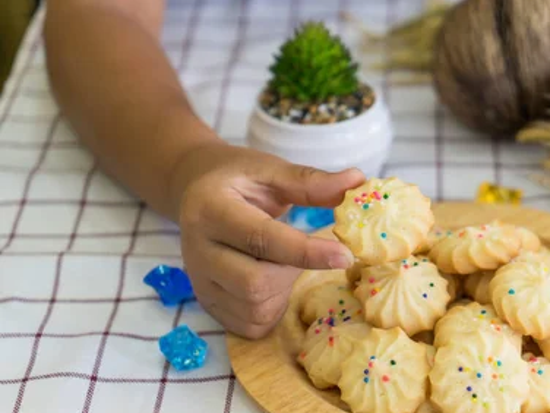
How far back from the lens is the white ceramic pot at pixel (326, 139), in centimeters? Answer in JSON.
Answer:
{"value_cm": 79.8}
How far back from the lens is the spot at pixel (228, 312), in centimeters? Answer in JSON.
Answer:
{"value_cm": 69.4}
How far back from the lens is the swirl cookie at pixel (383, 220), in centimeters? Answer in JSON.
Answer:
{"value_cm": 67.1}
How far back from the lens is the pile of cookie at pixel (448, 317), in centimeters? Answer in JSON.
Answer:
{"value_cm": 67.8}
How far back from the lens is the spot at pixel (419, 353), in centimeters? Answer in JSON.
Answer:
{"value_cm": 66.5}
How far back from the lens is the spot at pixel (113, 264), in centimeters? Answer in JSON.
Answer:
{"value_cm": 78.0}
